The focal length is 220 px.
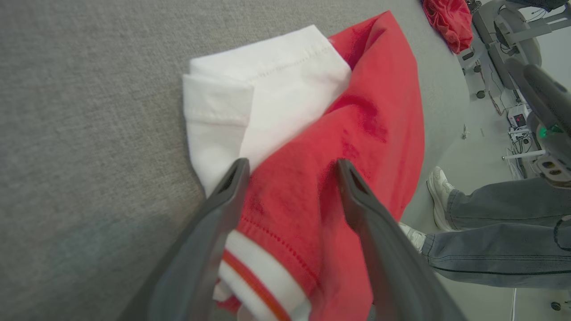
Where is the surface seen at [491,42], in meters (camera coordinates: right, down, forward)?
(1.919, -1.035, 1.924)

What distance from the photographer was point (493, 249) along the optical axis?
0.512 meters

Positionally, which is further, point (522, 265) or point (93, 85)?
point (522, 265)

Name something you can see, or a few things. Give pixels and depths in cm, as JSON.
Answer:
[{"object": "garment", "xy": [378, 111], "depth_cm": 12.7}]

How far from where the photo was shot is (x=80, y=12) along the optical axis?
86mm

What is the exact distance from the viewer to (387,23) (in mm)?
171

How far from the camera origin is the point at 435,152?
0.997ft

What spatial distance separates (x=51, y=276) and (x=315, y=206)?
99 millimetres

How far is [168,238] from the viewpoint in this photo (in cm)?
9.3

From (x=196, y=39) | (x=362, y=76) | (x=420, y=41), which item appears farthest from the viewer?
(x=420, y=41)

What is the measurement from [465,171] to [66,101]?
1.513m

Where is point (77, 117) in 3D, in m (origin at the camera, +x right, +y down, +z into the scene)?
(-0.080, -0.014, 0.080)

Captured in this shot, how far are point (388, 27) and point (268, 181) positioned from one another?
0.514ft

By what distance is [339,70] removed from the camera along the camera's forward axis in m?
0.145

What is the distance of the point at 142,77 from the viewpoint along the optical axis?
0.095 metres

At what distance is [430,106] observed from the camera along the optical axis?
0.295 metres

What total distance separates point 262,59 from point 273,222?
0.090 m

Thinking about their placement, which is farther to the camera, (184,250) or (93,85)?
(93,85)
